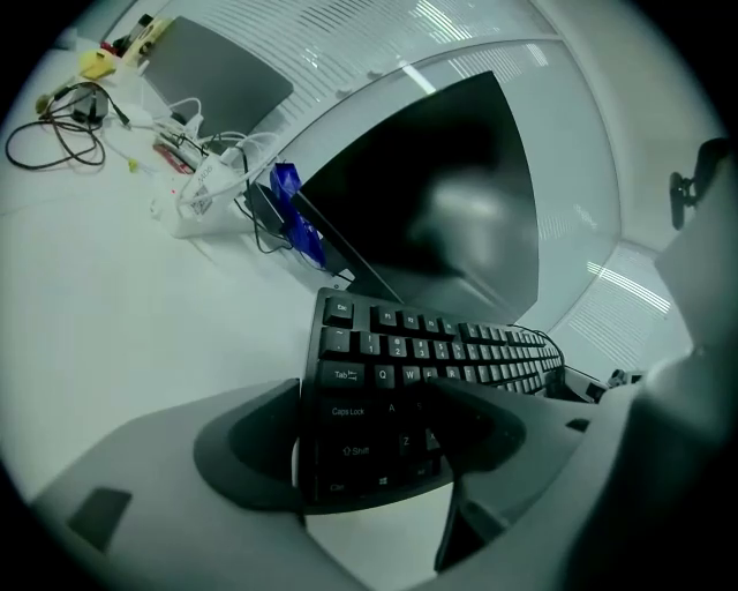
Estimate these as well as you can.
Distance of the keyboard located at (404, 382) from the lens, in cm?
10.1 cm

depth of the point at (505, 301) relative to the point at (497, 191), how much more
Give it in cm.
16.0 cm

For the point at (421, 334) and the point at (338, 373), how much farther from the camera is the first, in cm?
2.8 cm

Is the point at (472, 379) at a shallower depth than the point at (466, 214)? Answer yes or no.
Yes

Find the distance between the point at (301, 224) and the camera. Give it in cm.
27.4 cm

